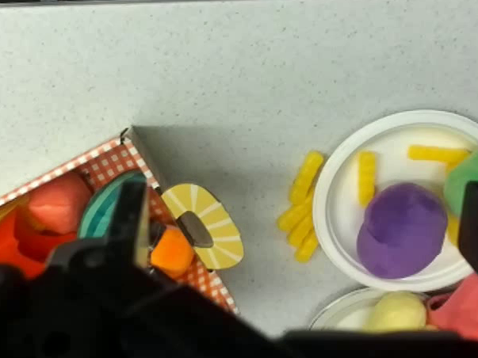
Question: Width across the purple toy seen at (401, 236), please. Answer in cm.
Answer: Roughly 6 cm.

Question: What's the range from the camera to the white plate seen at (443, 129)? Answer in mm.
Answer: Roughly 492 mm.

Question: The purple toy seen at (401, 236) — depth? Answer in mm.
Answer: Roughly 469 mm.

